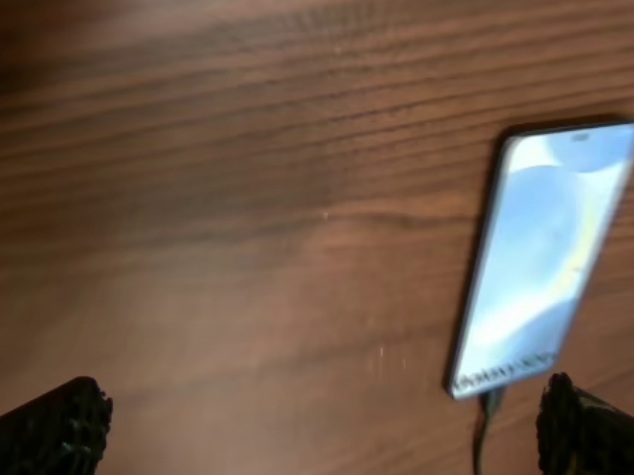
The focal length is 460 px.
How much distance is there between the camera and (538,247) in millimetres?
220

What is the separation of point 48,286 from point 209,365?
0.07 metres

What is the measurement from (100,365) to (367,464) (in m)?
0.18

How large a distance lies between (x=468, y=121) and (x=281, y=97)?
0.08 metres

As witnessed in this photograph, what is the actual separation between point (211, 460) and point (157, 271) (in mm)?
118

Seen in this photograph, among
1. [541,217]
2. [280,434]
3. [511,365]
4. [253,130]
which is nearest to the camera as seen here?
[253,130]

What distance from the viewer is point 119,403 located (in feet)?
0.63

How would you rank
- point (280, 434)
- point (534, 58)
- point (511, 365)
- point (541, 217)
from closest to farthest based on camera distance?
point (534, 58) < point (541, 217) < point (280, 434) < point (511, 365)

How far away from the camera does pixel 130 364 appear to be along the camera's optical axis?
184 mm

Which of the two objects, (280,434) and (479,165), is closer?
(479,165)

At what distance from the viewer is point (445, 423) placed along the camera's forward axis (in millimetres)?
290

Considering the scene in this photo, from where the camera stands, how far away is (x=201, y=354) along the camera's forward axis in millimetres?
194

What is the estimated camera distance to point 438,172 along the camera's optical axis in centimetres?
18.8

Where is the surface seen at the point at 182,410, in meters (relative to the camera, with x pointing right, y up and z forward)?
(-0.060, -0.078, 0.206)

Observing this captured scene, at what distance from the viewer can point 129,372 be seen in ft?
0.61

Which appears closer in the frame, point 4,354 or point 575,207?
point 4,354

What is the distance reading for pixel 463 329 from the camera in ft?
0.78

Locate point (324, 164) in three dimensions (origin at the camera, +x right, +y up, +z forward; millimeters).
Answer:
(3, 27, 169)

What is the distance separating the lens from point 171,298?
0.574 feet

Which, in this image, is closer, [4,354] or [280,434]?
[4,354]

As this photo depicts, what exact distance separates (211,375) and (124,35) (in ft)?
0.45

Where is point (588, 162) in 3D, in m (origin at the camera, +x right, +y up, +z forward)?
(0.122, 0.034, 0.202)

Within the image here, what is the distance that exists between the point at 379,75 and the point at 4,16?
0.11 m
